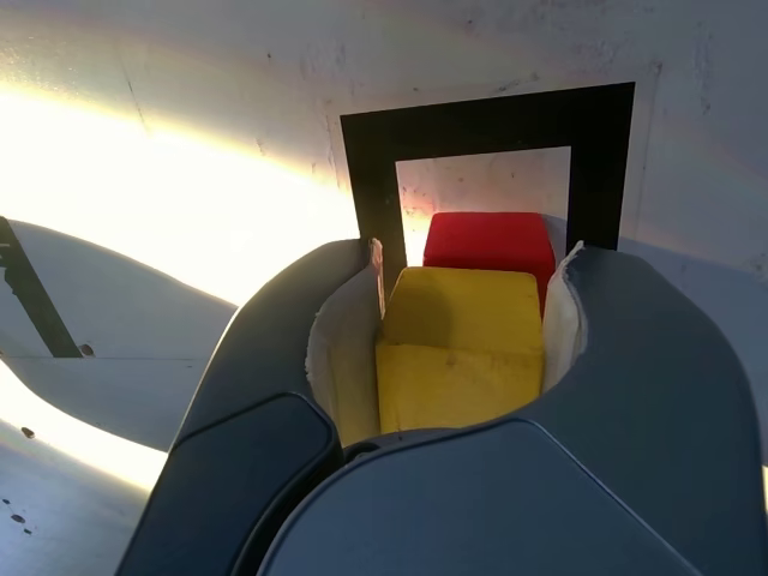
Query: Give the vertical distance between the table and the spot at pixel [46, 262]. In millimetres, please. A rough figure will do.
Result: 0
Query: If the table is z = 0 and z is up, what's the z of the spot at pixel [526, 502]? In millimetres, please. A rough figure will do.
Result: 135
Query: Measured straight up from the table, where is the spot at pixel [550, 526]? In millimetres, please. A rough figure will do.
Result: 137
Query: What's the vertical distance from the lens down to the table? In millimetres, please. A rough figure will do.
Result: 171
